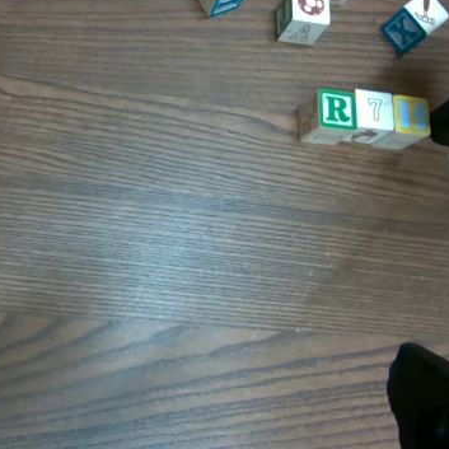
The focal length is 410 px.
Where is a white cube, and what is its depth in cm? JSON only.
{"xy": [303, 10], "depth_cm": 30.6}
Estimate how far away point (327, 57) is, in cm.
33.8
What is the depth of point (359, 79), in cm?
33.9
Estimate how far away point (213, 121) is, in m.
0.310
